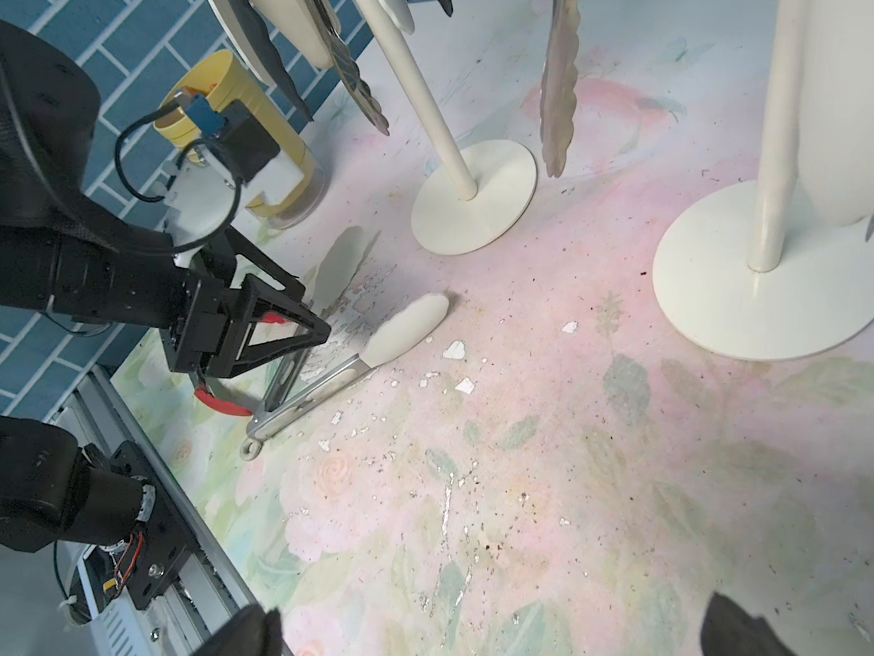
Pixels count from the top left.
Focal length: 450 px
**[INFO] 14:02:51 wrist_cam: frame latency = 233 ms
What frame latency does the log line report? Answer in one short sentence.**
The log line reports a frame latency of 233 ms.

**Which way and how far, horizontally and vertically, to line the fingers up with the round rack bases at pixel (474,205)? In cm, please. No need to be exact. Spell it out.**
Zero centimetres left; two centimetres up.

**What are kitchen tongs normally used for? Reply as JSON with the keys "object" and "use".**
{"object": "kitchen tongs", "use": "gripping, turning and serving food"}

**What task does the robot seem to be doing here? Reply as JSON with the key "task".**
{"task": "picking up a utensil from the table, perhaps to hang it on a rack"}

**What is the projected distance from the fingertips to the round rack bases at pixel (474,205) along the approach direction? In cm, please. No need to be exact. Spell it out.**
Forty-one centimetres.

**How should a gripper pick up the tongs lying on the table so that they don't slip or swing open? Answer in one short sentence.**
Grip both metal arms together near the middle, squeeze them gently closed, and then lift.

